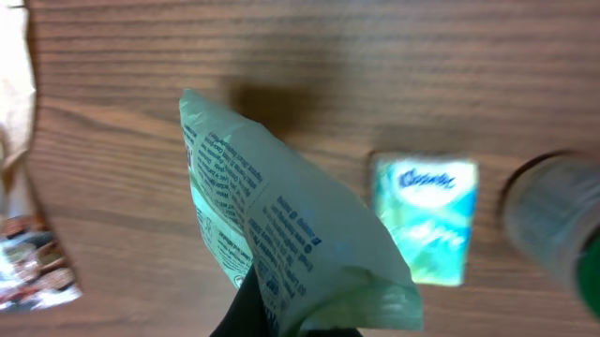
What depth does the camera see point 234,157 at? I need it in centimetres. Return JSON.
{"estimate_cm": 9.8}

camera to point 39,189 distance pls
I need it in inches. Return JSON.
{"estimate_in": 8.0}

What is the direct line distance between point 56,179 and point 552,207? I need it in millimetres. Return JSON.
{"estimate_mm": 289}

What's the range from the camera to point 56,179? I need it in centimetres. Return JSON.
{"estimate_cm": 20.0}

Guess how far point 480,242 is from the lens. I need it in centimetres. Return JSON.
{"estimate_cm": 19.3}

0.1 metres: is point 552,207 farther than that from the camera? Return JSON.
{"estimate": true}

